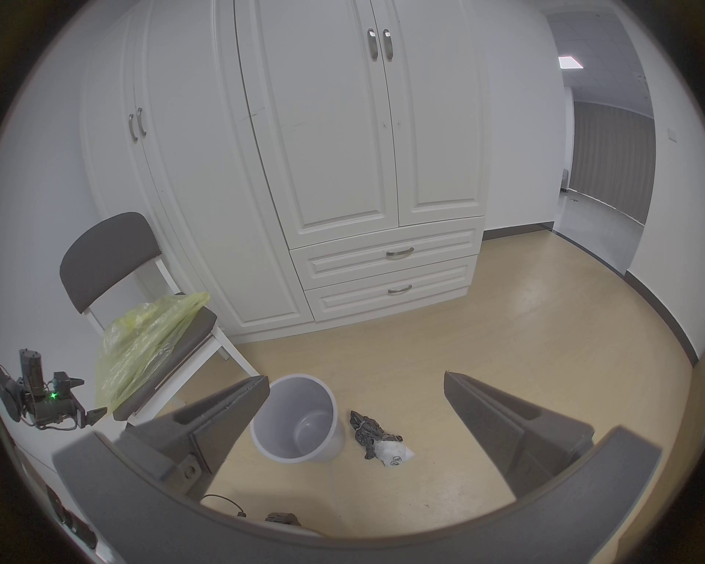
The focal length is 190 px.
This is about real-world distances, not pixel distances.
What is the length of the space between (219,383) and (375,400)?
708 millimetres

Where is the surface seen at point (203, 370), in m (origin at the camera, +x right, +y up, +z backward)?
(-0.764, -0.452, -0.765)

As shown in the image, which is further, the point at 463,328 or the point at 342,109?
the point at 463,328

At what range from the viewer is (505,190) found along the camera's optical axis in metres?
1.174

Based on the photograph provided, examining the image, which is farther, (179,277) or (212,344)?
(179,277)

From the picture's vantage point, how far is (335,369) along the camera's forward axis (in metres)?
0.725

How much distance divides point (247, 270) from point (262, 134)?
463mm

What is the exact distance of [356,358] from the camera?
758mm

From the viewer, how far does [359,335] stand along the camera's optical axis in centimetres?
85.4

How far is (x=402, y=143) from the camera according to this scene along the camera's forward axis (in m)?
0.496

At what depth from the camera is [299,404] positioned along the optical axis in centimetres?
53.3

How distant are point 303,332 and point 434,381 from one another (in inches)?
24.28

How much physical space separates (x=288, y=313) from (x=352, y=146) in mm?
688

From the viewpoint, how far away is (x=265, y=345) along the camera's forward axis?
2.862 feet

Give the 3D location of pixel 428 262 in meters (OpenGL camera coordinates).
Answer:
(0.318, 0.084, -0.764)

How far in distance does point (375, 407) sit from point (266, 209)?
29.44 inches

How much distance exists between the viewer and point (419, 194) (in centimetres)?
59.9

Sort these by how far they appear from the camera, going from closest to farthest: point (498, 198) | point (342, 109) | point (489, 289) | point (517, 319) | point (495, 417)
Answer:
point (495, 417) < point (342, 109) < point (517, 319) < point (489, 289) < point (498, 198)

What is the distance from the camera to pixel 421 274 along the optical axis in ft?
2.603

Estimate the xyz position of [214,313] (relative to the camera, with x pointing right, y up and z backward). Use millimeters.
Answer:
(-625, -139, -744)

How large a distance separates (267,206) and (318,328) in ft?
1.916

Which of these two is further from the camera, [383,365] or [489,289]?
[489,289]

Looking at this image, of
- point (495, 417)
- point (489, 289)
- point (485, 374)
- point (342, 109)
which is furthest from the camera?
point (489, 289)
